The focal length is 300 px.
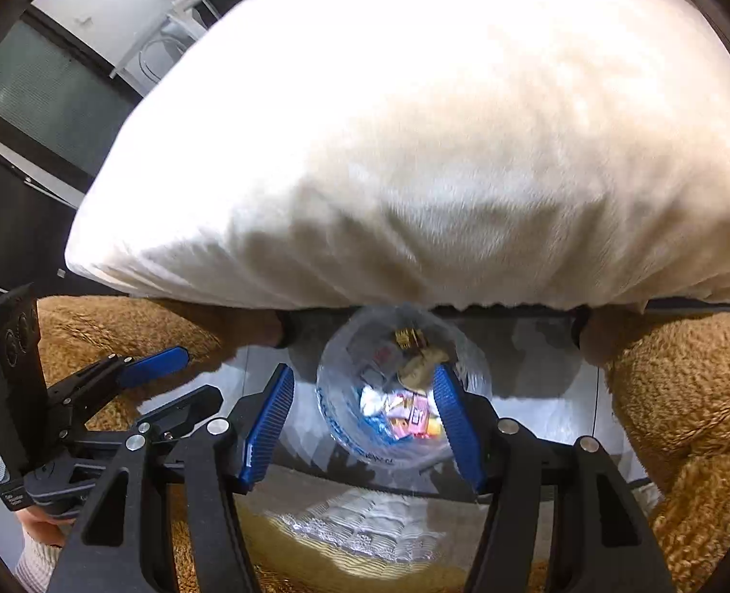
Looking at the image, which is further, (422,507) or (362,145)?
(422,507)

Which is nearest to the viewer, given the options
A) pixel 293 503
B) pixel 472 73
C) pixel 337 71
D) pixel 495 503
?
pixel 495 503

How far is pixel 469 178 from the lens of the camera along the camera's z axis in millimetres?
105

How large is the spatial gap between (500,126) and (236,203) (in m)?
0.136

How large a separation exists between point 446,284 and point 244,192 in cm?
12.6

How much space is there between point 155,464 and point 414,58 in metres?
0.196

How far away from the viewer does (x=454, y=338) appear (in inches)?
15.21

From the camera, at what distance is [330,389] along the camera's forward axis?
0.451 m

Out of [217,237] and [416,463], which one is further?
[416,463]

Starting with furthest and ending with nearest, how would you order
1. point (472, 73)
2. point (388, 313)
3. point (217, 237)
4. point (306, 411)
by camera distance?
1. point (306, 411)
2. point (388, 313)
3. point (217, 237)
4. point (472, 73)

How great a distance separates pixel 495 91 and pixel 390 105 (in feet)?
0.153

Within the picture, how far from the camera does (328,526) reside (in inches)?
10.92

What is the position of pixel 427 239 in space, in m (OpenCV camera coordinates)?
(0.029, -0.026, 0.133)

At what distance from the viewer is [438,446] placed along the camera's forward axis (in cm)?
40.2

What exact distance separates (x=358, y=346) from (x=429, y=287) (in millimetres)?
318

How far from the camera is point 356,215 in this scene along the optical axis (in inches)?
5.09

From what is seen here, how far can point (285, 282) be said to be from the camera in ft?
0.678

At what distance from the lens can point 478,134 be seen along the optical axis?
0.319 feet

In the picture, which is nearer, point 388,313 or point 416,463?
point 416,463

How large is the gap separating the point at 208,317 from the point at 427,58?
0.415m

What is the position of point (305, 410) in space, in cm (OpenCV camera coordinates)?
(-12.9, 24.7, 59.8)

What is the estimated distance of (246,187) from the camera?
0.467 ft

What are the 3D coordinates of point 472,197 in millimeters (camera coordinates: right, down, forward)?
(44, -40, 110)
